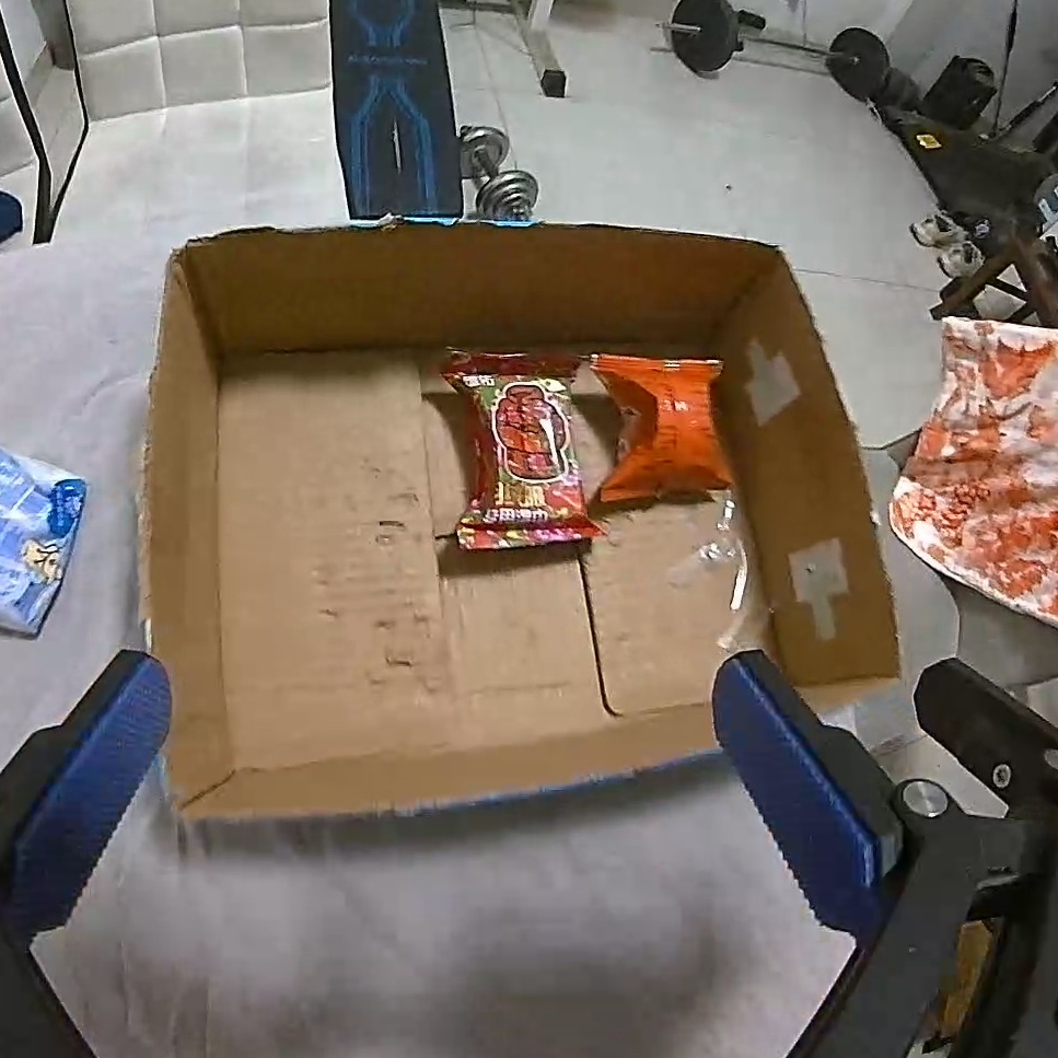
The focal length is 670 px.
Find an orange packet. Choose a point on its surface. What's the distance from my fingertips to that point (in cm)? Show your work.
Where the fingertips would meet: pixel (437, 632), depth ≈ 13.1 cm
Orange packet: pixel (662, 429), depth ≈ 35.8 cm
Forward = object depth - fingertip depth = 35.8 - 13.1 = 22.7 cm
Right of the fingertips ≈ 12.4 cm
Down from the fingertips ≈ -5.0 cm
Total distance = sqrt(forward^2 + right^2 + down^2) = sqrt(22.7^2 + 12.4^2 + (-5.0)^2) = 26.3 cm
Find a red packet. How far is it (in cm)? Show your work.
Position in the image: (521, 448)
Edges: (514, 353), (528, 547)
Size in the image = sqrt((528 - 514)^2 + (547 - 353)^2) = 195 px
True size ≈ 11.3 cm
Depth = focal length * true size / size in the image = 670 * 11.3 / 195 = 38.8 cm
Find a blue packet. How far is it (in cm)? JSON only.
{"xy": [13, 537], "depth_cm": 31.3}
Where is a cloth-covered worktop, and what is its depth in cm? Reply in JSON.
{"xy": [36, 349], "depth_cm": 38.6}
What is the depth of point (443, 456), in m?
0.39
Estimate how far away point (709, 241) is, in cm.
34.3
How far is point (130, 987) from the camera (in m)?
0.25
